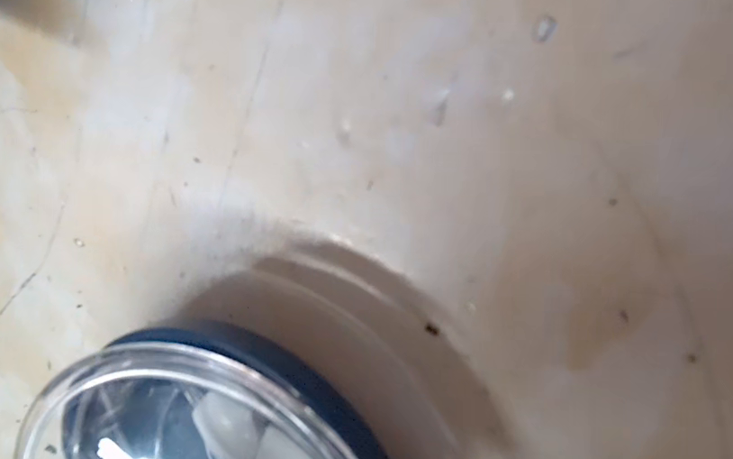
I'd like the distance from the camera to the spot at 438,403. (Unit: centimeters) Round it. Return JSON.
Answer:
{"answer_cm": 10}
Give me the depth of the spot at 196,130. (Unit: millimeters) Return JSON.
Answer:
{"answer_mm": 102}
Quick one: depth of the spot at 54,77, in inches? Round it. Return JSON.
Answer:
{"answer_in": 4}
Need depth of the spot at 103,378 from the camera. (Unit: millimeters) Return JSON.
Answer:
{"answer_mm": 101}
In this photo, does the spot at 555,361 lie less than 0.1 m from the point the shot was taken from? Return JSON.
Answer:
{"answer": true}
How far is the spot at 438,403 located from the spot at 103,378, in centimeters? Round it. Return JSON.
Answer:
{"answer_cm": 6}
